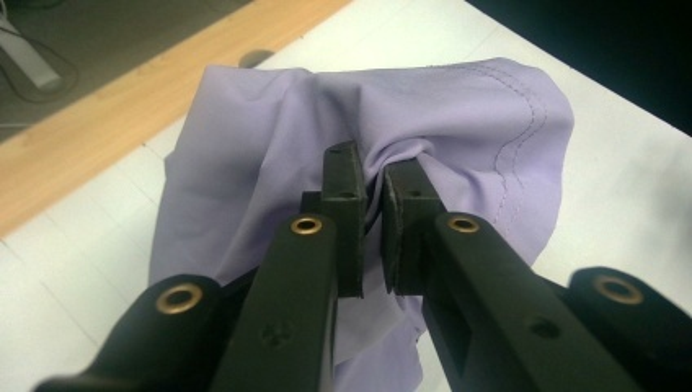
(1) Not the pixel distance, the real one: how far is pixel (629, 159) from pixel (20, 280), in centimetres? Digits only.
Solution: 54.7
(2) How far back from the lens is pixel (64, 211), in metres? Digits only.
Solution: 0.273
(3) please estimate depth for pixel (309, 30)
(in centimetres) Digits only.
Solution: 40.1
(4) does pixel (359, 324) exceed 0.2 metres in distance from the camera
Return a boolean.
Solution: false
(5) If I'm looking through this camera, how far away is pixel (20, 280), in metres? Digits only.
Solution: 0.249
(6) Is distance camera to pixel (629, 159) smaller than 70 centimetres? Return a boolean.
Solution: true
